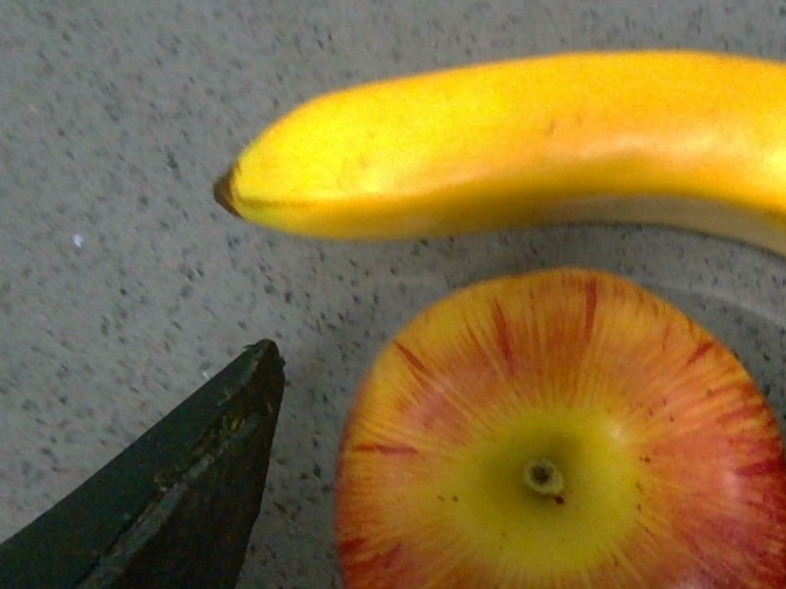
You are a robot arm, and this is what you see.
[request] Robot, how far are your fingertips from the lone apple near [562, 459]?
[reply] 2.2 cm
